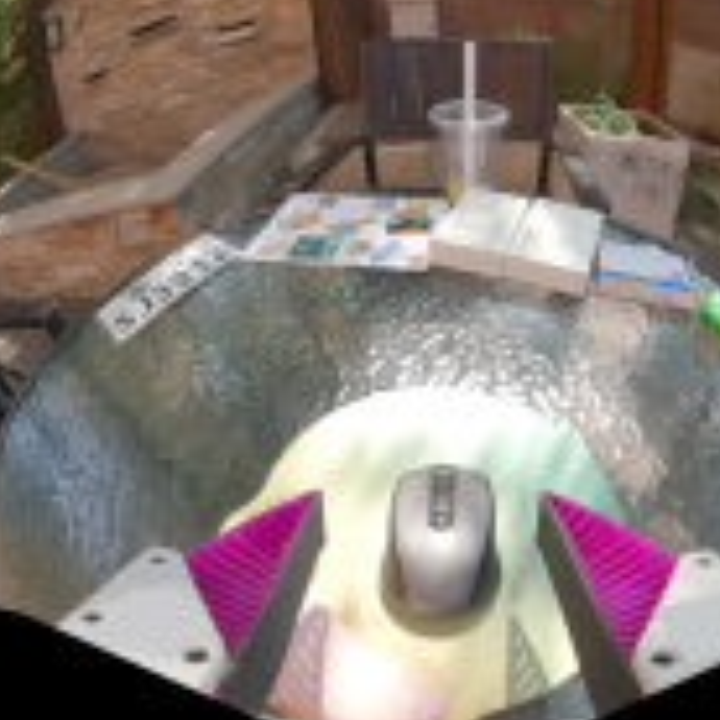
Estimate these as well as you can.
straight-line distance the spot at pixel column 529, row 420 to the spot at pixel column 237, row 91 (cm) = 337.6
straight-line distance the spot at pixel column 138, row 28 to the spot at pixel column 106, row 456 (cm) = 371.7
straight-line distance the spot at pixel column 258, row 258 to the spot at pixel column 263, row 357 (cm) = 15.4
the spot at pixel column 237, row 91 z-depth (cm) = 282.5
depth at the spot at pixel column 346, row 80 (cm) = 263.1
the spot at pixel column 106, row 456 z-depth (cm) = 32.4
